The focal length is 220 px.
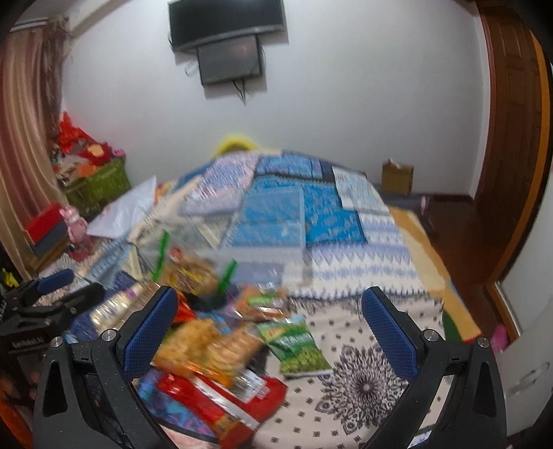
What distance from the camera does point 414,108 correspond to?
1.16m

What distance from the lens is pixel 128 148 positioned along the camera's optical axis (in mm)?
1398

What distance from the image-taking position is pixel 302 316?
0.24 metres

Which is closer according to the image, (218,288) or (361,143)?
(218,288)

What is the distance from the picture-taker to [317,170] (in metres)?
0.62

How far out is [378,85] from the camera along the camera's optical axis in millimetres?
1113

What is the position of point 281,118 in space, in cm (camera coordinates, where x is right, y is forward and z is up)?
(3.8, 130.5, 69.1)

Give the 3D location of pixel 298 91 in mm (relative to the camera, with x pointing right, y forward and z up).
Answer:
(146, 1197, 840)

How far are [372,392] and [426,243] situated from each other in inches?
13.25

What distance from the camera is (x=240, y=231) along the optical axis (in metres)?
0.42

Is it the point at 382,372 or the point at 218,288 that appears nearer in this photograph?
the point at 382,372

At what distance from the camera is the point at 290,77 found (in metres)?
1.14

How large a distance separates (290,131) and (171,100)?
86.9 cm

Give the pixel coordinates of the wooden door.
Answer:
(509,136)

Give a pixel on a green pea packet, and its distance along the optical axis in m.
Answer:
(297, 344), 0.193 m

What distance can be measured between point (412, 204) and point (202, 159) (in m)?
1.44

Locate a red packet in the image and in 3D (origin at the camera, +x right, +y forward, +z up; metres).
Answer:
(219, 397), at (-0.049, 0.143, -0.152)

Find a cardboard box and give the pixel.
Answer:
[397,178]

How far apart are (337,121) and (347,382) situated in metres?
1.44

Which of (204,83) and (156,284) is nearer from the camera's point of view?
(156,284)

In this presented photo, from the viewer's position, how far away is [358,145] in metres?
1.37
